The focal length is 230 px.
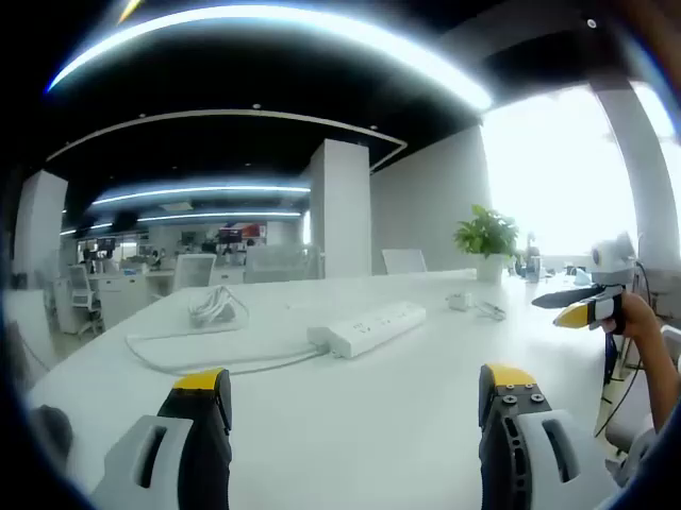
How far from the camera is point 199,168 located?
3.285 metres

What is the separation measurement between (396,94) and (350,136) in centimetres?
125.0

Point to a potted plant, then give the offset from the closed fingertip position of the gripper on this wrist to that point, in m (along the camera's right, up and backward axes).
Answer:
[486,239], offset (0.628, 0.167, -0.757)

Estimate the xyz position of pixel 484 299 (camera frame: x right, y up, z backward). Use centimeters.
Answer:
(37.2, -9.3, -53.3)

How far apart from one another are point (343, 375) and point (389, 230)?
360.3 cm

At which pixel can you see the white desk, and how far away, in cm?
[351,425], 14.0 cm

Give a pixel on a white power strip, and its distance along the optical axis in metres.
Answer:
(367, 326), 0.301 metres

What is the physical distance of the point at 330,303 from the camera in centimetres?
54.3

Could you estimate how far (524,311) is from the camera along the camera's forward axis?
0.379 metres

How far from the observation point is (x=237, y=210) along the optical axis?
4405 mm

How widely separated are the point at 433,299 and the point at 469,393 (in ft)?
1.391

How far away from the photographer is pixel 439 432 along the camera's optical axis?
12.2cm

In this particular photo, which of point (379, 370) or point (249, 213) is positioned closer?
point (379, 370)

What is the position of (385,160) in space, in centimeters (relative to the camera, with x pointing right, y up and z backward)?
(62.7, 178.3, -352.0)

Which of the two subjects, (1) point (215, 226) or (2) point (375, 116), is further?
(1) point (215, 226)

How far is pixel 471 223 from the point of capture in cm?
95.7

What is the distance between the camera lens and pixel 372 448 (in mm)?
114

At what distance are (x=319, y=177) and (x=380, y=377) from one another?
3187 mm

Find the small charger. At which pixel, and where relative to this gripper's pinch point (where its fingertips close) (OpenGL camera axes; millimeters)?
(460, 300), offset (244, -25, -318)

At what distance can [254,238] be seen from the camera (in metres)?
4.487

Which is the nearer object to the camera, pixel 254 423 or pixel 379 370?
pixel 254 423
